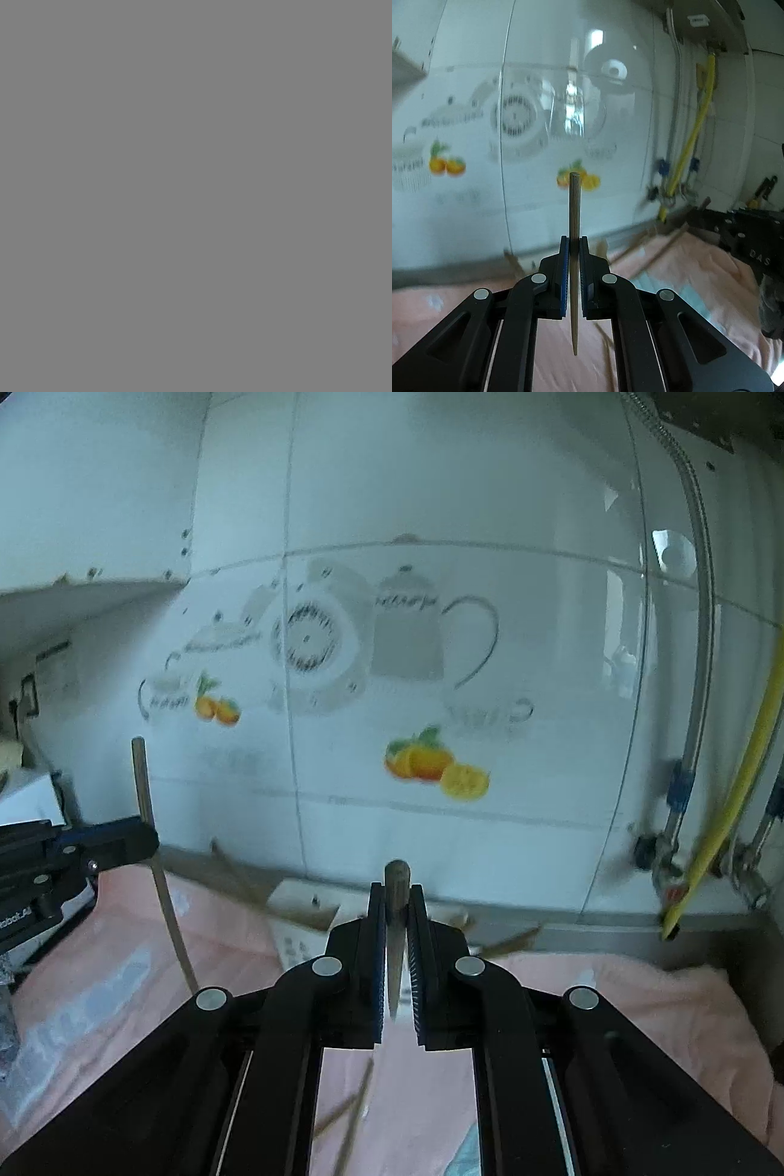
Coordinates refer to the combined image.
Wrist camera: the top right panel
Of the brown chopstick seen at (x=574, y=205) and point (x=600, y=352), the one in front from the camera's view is the brown chopstick seen at (x=574, y=205).
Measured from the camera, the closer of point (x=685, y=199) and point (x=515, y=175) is point (x=515, y=175).
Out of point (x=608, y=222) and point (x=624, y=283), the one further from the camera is point (x=608, y=222).
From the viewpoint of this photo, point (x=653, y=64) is 347 mm away.
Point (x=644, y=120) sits 396 mm from the camera.
